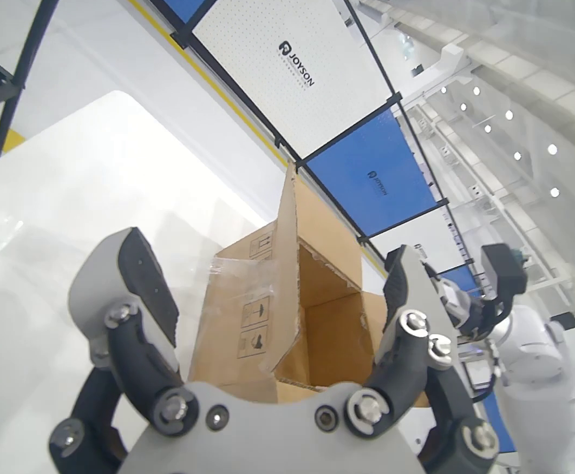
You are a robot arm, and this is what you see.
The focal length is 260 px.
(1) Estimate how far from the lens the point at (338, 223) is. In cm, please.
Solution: Estimated at 60.5 centimeters.
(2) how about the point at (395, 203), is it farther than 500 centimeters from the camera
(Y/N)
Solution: N.
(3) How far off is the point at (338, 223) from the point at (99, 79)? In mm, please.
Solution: Best guess: 1488 millimeters.
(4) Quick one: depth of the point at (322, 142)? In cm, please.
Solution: I'd say 266.0 centimeters.
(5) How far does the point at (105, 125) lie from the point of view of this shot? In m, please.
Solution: Around 0.417 meters.
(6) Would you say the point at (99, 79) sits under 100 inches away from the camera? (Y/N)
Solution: Y.
